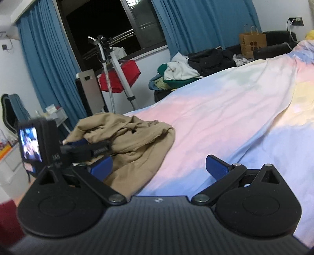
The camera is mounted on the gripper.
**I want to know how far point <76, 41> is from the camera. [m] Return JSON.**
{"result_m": 1.66}

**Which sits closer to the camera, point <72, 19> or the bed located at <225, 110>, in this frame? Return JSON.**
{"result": "bed located at <225, 110>"}

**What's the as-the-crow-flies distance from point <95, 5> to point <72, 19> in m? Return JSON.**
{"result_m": 0.40}

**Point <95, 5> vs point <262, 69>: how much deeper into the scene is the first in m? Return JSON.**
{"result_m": 0.95}

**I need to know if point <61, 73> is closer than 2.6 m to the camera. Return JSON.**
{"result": true}

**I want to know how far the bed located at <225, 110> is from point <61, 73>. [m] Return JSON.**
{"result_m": 2.05}

